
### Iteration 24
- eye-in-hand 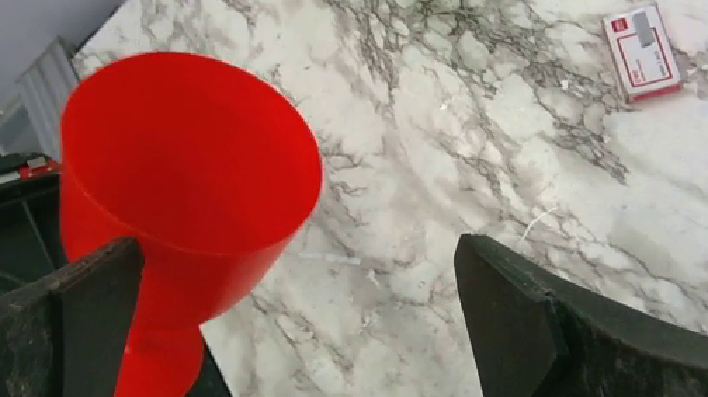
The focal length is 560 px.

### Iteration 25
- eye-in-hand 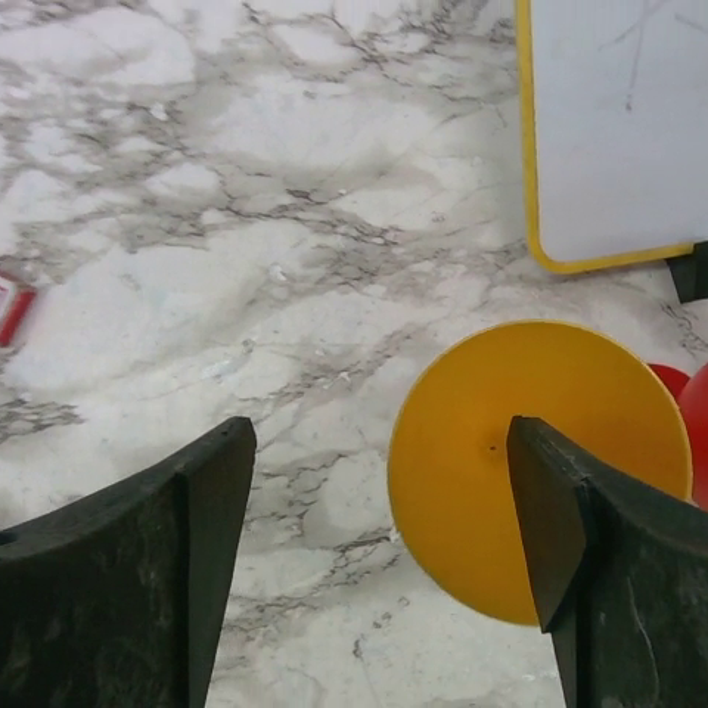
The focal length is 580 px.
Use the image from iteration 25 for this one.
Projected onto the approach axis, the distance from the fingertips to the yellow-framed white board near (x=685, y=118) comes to 174 mm.
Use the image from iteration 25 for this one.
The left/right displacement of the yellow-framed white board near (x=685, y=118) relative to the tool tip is 140 mm right.
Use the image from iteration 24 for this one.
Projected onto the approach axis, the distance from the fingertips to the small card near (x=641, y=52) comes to 245 mm.
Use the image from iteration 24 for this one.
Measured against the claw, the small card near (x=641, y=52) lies right.
